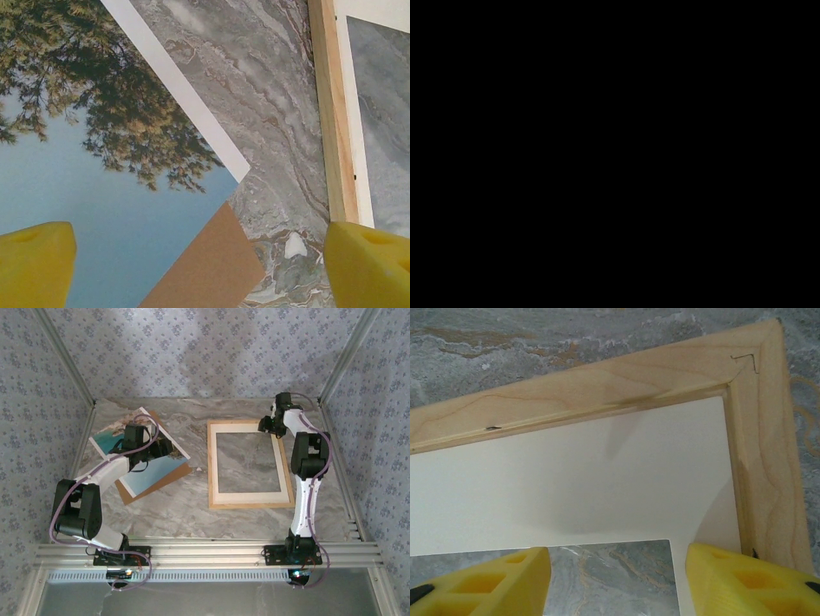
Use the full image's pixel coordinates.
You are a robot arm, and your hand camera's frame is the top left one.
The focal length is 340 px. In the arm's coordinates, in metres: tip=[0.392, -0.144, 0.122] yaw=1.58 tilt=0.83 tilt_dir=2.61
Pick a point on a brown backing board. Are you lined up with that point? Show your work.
Brown backing board: pixel (204, 257)
Spot straight below the gripper: (105, 219)
Error right in the image ≈ 0.062 m
Error up in the image ≈ -0.025 m
Image right, in the arm's axes = (cos(yaw), sin(yaw)) = (cos(1.58), sin(1.58)) = (-0.009, 1.000)
Image up, in the arm's axes = (-sin(yaw), cos(yaw)) = (-1.000, -0.009)
Move = error right × image right + error up × image up = 0.062 × (-0.009, 1.000) + (-0.025) × (-1.000, -0.009) = (0.024, 0.062) m
Target = tip + move = (0.392, -0.144) + (0.024, 0.062) = (0.416, -0.082) m
Length of the move = √(0.024² + 0.062²) = 0.066 m
Lined up (within 0.02 m)? 0.066 ≥ 0.02, so no
